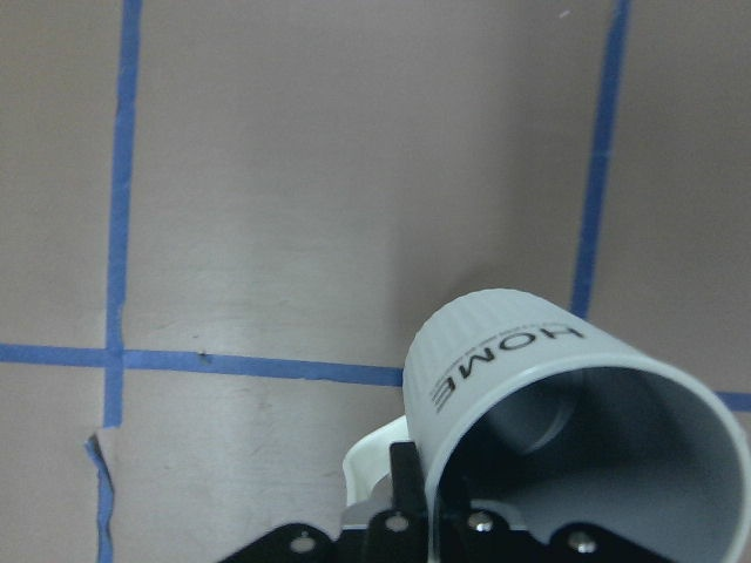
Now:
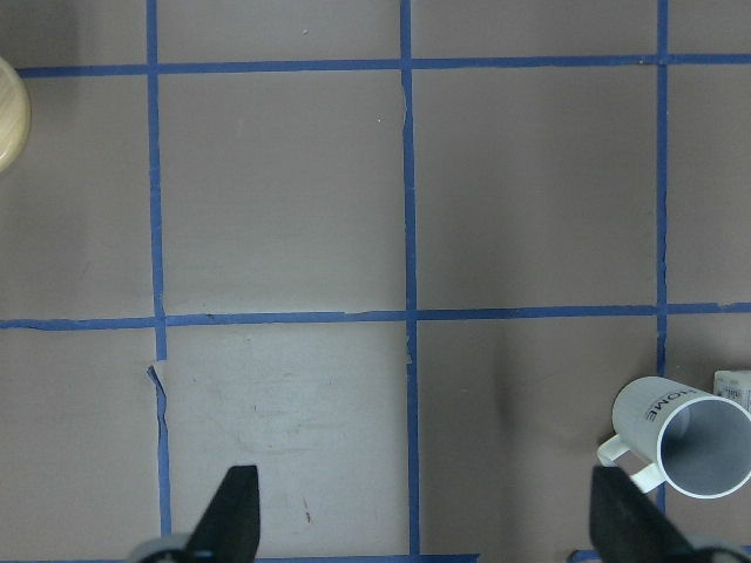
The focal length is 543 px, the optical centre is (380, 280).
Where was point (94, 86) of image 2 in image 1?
out of view
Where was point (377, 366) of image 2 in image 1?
hidden
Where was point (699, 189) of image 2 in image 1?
out of view
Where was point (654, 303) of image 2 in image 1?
out of view
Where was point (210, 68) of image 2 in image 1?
out of view
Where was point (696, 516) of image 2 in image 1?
out of view
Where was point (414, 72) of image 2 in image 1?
out of view
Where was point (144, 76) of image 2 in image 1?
out of view
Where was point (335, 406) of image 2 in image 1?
hidden
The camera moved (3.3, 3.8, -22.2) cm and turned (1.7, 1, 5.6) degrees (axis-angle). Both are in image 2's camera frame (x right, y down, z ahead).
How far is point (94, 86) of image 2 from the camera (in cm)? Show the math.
Match in image 1: out of view, so can't triangulate
Depth: about 51.4 cm
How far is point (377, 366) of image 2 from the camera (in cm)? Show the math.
Match in image 1: hidden, so can't triangulate
Depth: about 52.4 cm
